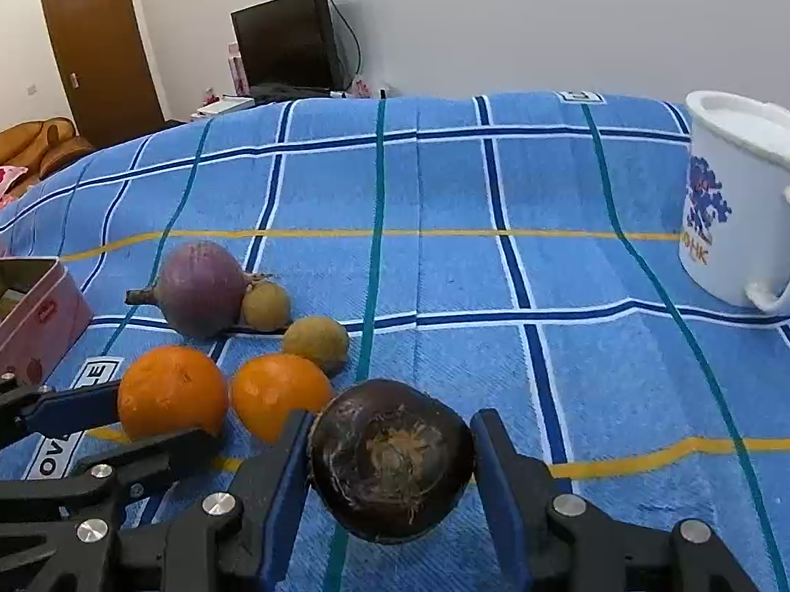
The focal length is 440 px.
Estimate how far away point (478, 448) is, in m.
0.10
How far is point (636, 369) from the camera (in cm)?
15.8
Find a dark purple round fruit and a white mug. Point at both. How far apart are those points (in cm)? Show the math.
Dark purple round fruit: pixel (391, 451), depth ≈ 9.9 cm
White mug: pixel (751, 264), depth ≈ 16.5 cm
Gap across the image ≈ 19.0 cm
Depth gap = 16.5 − 9.9 = 6.6 cm
Distance = √(gap across the image² + depth gap²) = √(19.0² + 6.6²) = 20.1 cm
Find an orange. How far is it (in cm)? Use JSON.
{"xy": [172, 390], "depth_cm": 14.4}
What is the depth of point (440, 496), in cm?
9.8
